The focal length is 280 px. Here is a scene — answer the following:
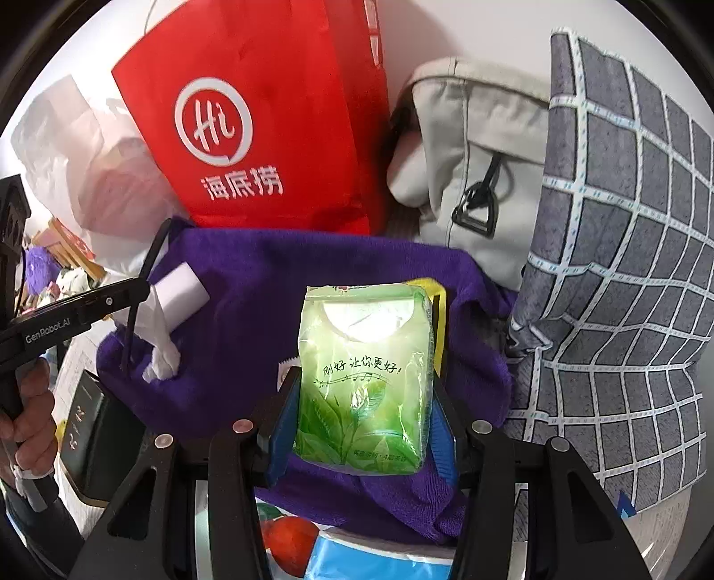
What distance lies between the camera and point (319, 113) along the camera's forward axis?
0.149 m

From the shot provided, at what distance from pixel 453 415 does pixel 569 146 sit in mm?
125

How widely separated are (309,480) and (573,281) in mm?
203

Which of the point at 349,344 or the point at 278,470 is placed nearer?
the point at 278,470

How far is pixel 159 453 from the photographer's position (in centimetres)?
5.3

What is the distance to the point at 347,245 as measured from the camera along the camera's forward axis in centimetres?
22.9

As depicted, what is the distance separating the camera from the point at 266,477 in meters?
0.061

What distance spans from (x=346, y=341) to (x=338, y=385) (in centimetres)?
1.7

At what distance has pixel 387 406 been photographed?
0.307 ft

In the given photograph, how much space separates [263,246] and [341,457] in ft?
0.716

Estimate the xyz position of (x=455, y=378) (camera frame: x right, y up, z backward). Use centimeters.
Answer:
(5.4, -4.4, -15.0)

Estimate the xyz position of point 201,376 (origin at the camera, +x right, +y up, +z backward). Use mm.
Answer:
(-144, -65, -210)

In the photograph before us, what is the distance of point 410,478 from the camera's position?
13.1cm

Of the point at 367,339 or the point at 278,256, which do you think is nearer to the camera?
the point at 367,339

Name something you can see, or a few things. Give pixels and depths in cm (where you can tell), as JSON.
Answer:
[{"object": "yellow pouch", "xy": [435, 312]}, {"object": "green tissue pack", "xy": [364, 379], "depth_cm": 9.8}]

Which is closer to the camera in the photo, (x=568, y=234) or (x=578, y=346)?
(x=568, y=234)

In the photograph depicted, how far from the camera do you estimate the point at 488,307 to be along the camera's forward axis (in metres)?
0.179

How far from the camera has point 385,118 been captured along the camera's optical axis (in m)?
0.211
